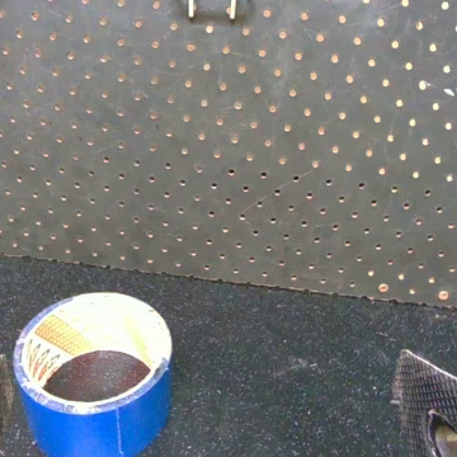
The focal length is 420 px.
1. Pick whichever of the tape roll seen at (97, 325) and the pegboard seen at (348, 146) is closer to the fingertips. Format: JSON
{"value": "tape roll"}
